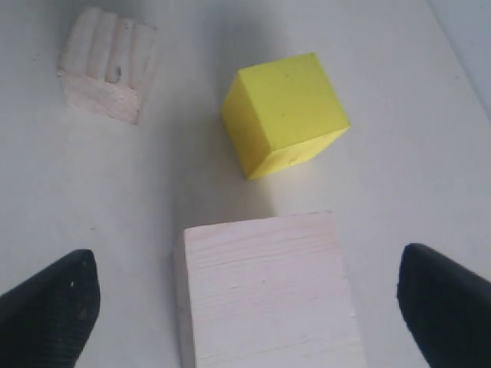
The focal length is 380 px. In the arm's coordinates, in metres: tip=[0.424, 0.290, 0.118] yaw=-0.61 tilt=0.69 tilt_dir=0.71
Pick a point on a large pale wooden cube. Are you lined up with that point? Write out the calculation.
Large pale wooden cube: pixel (263, 287)
Spot straight below the gripper: (215, 279)
Offset right in the image ≈ 0.024 m
Offset up in the image ≈ -0.004 m
Image right, in the arm's axes = (cos(yaw), sin(yaw)) = (cos(-0.61), sin(-0.61)) = (0.820, -0.573)
Image up, in the arm's axes = (-sin(yaw), cos(yaw)) = (0.573, 0.820)
Move = offset right × image right + offset up × image up = 0.024 × (0.820, -0.573) + (-0.004) × (0.573, 0.820) = (0.017, -0.017) m
New position = tip + move = (0.424, 0.290) + (0.017, -0.017) = (0.441, 0.273) m
Distance to move = √(0.017² + (-0.017)²) = 0.024 m
Lined up (within 0.02 m)? 0.024 ≥ 0.02, so no
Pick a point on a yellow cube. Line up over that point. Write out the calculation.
Yellow cube: pixel (284, 114)
Spot straight below the gripper: (215, 279)
Offset right in the image ≈ 0.044 m
Offset up in the image ≈ 0.103 m
Image right, in the arm's axes = (cos(yaw), sin(yaw)) = (cos(-0.61), sin(-0.61)) = (0.820, -0.573)
Image up, in the arm's axes = (-sin(yaw), cos(yaw)) = (0.573, 0.820)
Move = offset right × image right + offset up × image up = 0.044 × (0.820, -0.573) + 0.103 × (0.573, 0.820) = (0.095, 0.059) m
New position = tip + move = (0.424, 0.290) + (0.095, 0.059) = (0.519, 0.349) m
Distance to move = √(0.095² + 0.059²) = 0.112 m
Already lined up (within 0.02 m)? 0.112 ≥ 0.02, so no
